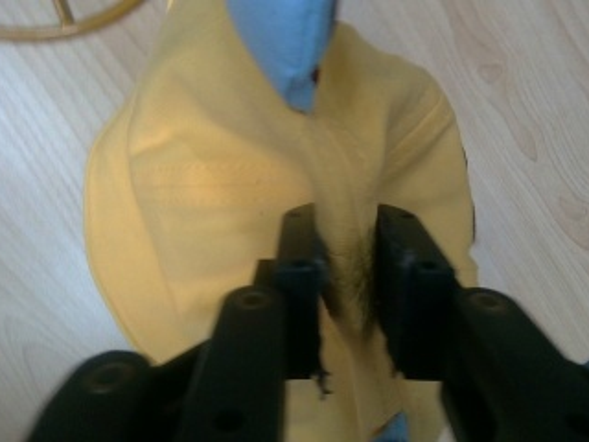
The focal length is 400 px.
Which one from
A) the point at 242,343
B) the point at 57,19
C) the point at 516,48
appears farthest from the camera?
the point at 516,48

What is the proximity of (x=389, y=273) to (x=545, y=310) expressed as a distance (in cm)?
20.8

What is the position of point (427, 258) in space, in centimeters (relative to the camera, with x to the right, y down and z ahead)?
(2.6, 0.7, 7.8)

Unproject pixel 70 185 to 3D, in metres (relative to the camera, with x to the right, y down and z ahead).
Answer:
(-0.108, -0.017, 0.195)

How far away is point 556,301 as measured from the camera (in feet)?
0.788

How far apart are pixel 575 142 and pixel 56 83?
287 mm

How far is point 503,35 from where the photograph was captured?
224 mm

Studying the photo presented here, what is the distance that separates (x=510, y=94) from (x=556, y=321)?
141 mm

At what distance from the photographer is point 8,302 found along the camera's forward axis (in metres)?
0.194

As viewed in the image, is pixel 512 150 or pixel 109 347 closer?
pixel 109 347

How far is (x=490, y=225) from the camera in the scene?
0.230m

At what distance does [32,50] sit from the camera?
0.189 metres

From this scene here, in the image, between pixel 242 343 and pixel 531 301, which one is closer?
pixel 242 343

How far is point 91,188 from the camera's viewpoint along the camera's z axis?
0.194m

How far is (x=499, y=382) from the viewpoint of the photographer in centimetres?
5.3

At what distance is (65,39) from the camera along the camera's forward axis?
0.191m

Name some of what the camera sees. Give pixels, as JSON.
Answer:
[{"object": "hat", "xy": [194, 183]}]

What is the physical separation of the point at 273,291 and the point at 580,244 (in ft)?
0.806
